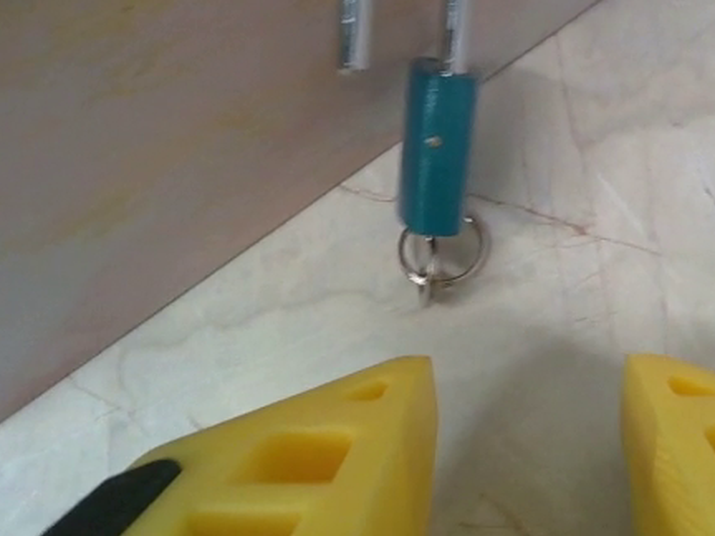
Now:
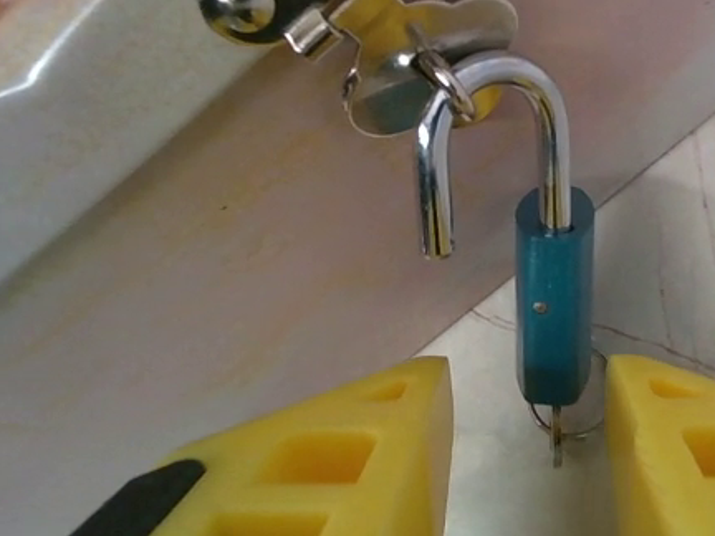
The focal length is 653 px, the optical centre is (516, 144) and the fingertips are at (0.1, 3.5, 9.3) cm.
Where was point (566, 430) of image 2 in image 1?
[439, 278]
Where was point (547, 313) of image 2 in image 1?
[440, 147]
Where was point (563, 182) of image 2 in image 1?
[462, 30]
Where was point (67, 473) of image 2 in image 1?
out of view
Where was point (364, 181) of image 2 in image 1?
[271, 14]
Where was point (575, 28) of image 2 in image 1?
out of view
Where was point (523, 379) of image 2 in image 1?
[408, 216]
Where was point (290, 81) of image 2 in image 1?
out of view
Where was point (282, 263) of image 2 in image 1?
[173, 91]
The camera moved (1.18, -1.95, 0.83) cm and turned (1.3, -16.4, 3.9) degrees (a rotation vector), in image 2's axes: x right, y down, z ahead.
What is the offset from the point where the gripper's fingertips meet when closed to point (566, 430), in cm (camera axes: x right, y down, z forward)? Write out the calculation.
Match in image 1: (439, 278)
Lens distortion: small
Without the rotation = (439, 278) rotated by (-1.3, 16.4, -3.9) degrees = (637, 293)
Disparity in y = 293 − 430 = -137 px
Pixels from centre = 293 − 144 = 149 px
Depth = (focal length × move down − pixels from centre × move ahead) / disparity = (653 × (-1.95) − 149 × 0.83) / (-137) = (-1273.35 − 123.67) / (-137) = -1397.02 / (-137) = 10.2 cm
Right of the camera = (x − centre x) × depth / focal length = (566 − 516) × 10.2 / 653 = 0.8 cm
Down from the camera = (y − centre y) × depth / focal length = (430 − 144) × 10.2 / 653 = 4.5 cm
Offset = (right, down, depth) − fingertips = (0.8, 4.5, 10.2) − (0.1, 3.5, 9.3) = (0.7, 1.0, 0.9) cm
Is that point where the fingertips would close? maybe
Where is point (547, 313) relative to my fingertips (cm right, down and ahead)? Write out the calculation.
Match in image 1: (440, 147)
Lens distortion: small
Without the rotation = (440, 147) rotated by (-1.3, 16.4, -3.9) degrees = (629, 161)
Disparity in y = 161 − 313 = -152 px
Pixels from centre = 161 − 144 = 17 px
Depth = (focal length × move down − pixels from centre × move ahead) / disparity = (653 × (-1.95) − 17 × 0.83) / (-152) = (-1273.35 − 14.11) / (-152) = -1287.46 / (-152) = 8.5 cm
Right of the camera = (x − centre x) × depth / focal length = (547 − 516) × 8.5 / 653 = 0.4 cm
Down from the camera = (y − centre y) × depth / focal length = (313 − 144) × 8.5 / 653 = 2.2 cm
Offset = (right, down, depth) − fingertips = (0.4, 2.2, 8.5) − (0.1, 3.5, 9.3) = (0.3, -1.3, -0.8) cm
Is that point where the fingertips would close? maybe
